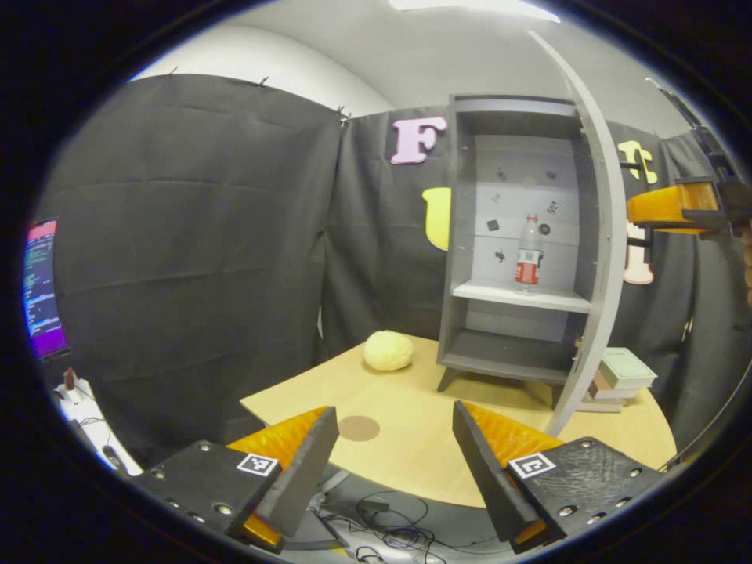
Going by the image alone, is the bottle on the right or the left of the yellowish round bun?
Right.
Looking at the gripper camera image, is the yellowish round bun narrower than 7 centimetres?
No.
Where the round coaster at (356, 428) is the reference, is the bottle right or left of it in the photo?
Right.
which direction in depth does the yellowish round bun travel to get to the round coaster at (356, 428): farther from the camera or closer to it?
Closer.
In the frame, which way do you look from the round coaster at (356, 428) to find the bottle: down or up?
Up.
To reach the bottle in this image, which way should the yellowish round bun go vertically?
Up.
